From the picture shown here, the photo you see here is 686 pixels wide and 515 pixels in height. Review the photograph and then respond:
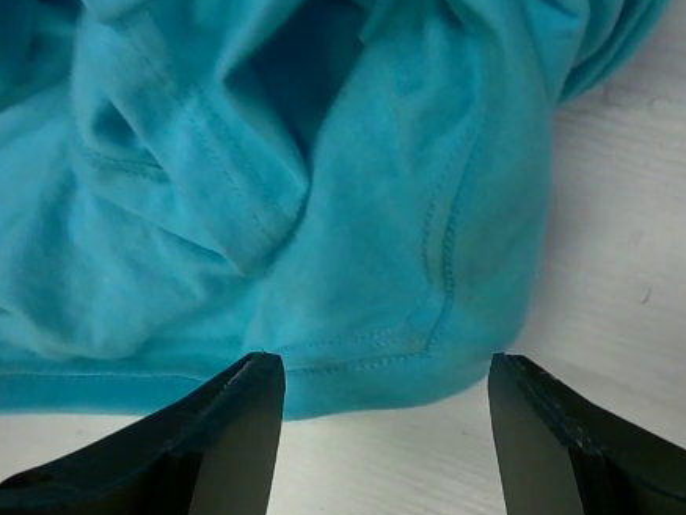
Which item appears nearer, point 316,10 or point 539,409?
point 539,409

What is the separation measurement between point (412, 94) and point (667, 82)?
2.76 inches

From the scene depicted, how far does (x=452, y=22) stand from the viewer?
0.130 m

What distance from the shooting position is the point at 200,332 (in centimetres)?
19.5

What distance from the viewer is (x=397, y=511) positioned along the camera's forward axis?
20.1 centimetres

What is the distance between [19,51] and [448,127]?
124mm

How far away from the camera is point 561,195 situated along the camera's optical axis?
0.165 meters

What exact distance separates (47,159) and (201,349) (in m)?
0.073

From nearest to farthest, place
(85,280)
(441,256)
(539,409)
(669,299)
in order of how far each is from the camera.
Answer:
(539,409) < (441,256) < (669,299) < (85,280)

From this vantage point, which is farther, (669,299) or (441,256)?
(669,299)

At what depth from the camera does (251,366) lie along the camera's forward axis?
131 millimetres

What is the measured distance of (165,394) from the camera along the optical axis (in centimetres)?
20.5

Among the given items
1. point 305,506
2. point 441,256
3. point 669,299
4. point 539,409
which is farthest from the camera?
point 305,506

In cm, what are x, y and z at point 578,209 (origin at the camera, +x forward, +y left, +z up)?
(16.5, -6.4, 1.3)

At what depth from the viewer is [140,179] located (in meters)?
0.166

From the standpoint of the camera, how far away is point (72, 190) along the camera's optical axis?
17.7cm

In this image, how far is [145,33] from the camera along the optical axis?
139 mm

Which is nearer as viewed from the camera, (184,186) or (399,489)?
(184,186)

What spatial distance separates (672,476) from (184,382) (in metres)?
0.163

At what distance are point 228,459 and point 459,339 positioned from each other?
70mm

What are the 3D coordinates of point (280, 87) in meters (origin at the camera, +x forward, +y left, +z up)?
(0.154, 0.015, 0.042)

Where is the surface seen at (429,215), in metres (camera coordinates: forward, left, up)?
(0.138, -0.019, 0.009)

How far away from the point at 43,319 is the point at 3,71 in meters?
0.070
